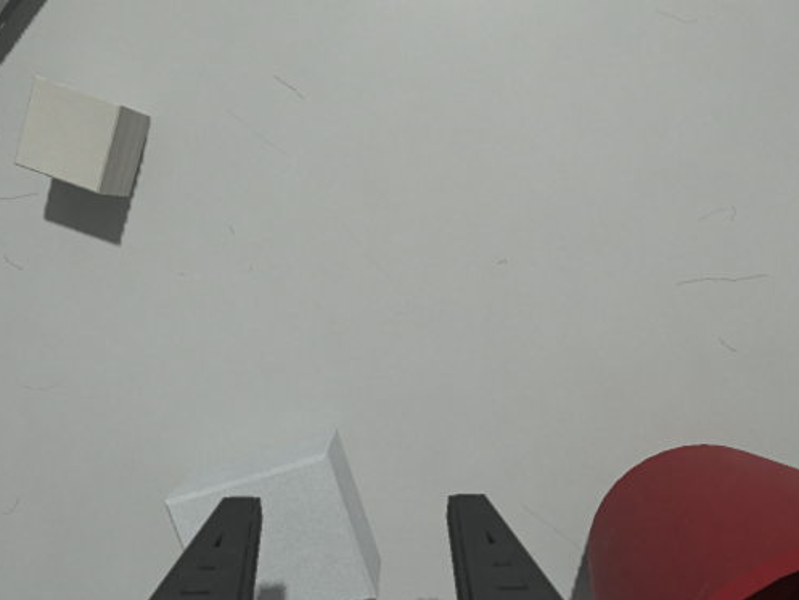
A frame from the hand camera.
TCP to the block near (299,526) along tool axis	1.3 in
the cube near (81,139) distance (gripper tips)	3.7 in
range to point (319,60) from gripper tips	4.0 in
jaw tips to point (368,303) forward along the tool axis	2.8 in
